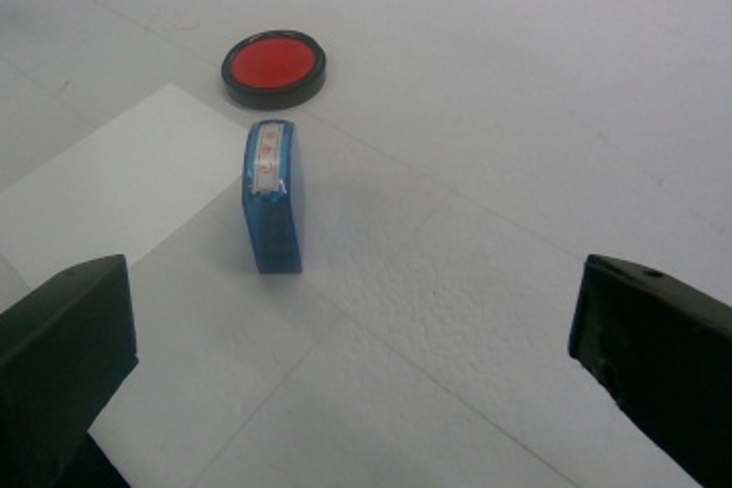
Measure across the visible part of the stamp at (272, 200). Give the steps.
Real size ~ 7.0 cm
Edges: (272, 120), (272, 273)
Apparent size = 273 - 120 = 153 px
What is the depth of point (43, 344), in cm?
6.3
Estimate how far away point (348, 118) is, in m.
0.27
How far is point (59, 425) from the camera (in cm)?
6.7
